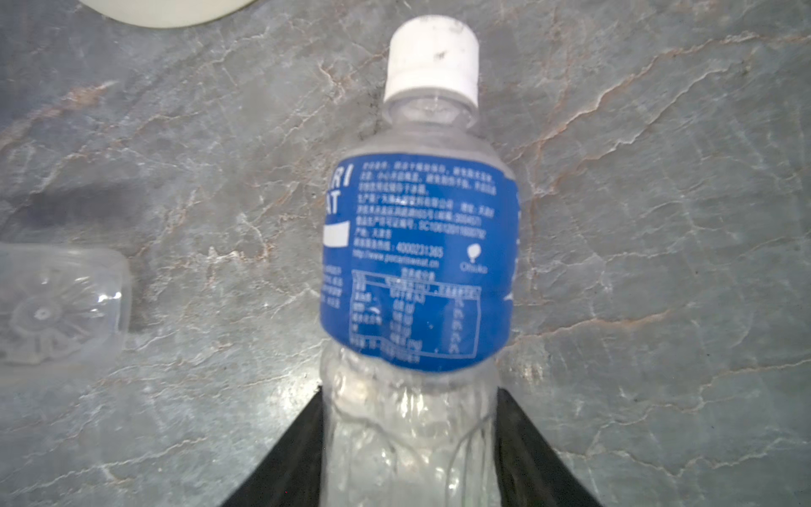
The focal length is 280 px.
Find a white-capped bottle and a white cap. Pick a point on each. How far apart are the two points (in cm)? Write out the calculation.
White-capped bottle: at (420, 224), depth ≈ 6.4 cm
White cap: at (435, 44), depth ≈ 8.1 cm
Difference across the image ≈ 4.9 cm
Depth difference = 8.1 − 6.4 = 1.7 cm
Straight-line distance = √(difference across the image² + depth difference²) = √(4.9² + 1.7²) = 5.2 cm
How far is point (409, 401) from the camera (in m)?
0.068
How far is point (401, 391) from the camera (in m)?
0.068
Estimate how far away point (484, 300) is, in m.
0.068
